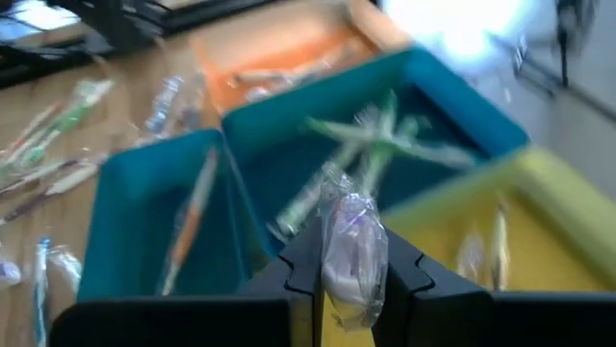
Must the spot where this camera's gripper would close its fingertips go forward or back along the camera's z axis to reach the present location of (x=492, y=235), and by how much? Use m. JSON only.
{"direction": "forward", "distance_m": 0.171}

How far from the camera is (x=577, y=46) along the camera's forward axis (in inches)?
54.60

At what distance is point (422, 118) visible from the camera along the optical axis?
37.3 centimetres

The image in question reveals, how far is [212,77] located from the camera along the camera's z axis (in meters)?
0.466

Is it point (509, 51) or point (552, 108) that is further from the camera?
point (509, 51)

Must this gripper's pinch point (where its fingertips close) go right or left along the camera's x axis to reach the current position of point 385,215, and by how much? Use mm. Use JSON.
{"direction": "right", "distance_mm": 44}

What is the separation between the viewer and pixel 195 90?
1.518 ft

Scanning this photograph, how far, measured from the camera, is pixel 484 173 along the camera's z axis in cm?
26.0

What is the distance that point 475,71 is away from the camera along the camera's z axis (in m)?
1.673

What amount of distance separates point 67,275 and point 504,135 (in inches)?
17.81

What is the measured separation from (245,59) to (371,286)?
480 mm

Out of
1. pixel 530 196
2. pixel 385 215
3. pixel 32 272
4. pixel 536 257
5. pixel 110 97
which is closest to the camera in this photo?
pixel 385 215

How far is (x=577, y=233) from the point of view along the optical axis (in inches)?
10.17

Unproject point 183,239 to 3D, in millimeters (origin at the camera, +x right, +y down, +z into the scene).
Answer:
(-128, 65, 303)

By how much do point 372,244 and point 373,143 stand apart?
271 mm

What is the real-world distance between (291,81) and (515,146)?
11.33 inches

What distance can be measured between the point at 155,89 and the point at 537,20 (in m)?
2.274

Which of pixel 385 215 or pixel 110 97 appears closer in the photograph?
pixel 385 215

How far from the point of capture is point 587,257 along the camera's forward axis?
255 mm

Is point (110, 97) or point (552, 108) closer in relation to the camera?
point (110, 97)

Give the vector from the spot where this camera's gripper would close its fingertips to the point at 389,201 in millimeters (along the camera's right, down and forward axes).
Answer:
(65, 11, 203)

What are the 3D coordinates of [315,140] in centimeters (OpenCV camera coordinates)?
(0.1, -3.9, 37.8)

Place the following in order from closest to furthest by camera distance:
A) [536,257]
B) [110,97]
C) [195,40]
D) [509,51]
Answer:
[536,257] < [195,40] < [110,97] < [509,51]

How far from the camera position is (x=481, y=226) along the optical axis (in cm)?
29.0

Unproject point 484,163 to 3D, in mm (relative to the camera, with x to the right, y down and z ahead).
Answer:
(173, -9, 316)

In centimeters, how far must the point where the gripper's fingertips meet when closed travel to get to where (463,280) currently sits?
5.1

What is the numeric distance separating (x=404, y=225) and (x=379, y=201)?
55 mm
